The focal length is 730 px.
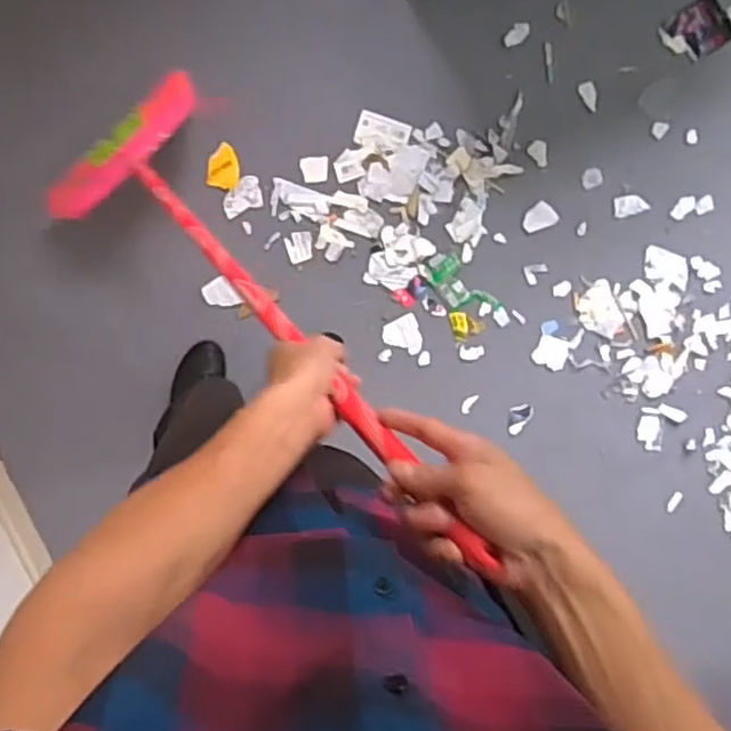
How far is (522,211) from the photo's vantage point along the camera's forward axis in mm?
1430

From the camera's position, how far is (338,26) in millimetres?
1312

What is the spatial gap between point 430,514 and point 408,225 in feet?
3.235

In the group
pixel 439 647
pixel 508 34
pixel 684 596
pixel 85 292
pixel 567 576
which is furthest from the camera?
pixel 684 596

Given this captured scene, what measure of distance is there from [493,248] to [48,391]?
88.2 cm

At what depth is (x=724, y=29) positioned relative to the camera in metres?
1.449

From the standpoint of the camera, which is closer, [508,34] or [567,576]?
[567,576]

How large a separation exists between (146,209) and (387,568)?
3.131ft

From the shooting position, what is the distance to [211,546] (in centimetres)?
45.0

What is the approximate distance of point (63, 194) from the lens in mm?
1209

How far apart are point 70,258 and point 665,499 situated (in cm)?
130.1

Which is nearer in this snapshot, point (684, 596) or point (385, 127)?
point (385, 127)

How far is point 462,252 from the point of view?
4.668 feet

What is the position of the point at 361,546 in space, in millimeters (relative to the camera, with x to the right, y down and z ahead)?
(-6, 109, 446)

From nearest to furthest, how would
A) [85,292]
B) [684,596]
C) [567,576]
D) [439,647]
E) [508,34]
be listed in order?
[439,647]
[567,576]
[85,292]
[508,34]
[684,596]

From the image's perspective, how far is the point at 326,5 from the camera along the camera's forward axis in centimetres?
130.7

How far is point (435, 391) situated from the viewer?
1.457 m

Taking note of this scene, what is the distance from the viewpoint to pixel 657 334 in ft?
5.023

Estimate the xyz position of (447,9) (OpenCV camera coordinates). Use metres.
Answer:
(0.140, -0.654, 1.332)

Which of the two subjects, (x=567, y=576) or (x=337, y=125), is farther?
(x=337, y=125)

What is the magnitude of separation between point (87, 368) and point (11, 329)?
0.538 ft

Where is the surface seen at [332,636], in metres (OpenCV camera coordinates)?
(-0.019, 0.137, 0.371)

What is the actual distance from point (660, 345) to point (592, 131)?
0.447 metres
